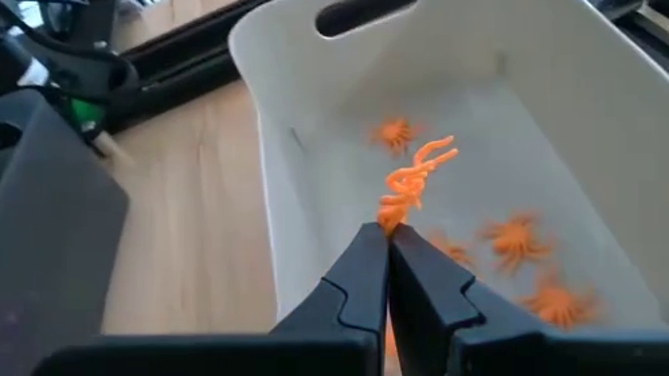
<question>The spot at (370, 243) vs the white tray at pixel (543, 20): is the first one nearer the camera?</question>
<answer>yes</answer>
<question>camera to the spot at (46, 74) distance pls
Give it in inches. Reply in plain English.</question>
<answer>The camera sees the spot at (46, 74) at a depth of 12.4 inches.</answer>
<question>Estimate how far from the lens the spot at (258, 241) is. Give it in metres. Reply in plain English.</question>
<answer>The camera sees the spot at (258, 241) at a depth of 0.237 metres.</answer>
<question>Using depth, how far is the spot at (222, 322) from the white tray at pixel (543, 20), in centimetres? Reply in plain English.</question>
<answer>Going straight from the spot at (222, 322) to the white tray at pixel (543, 20) covers 20.3 centimetres.</answer>
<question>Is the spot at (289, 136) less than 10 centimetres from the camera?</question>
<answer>no</answer>
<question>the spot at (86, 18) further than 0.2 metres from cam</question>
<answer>yes</answer>
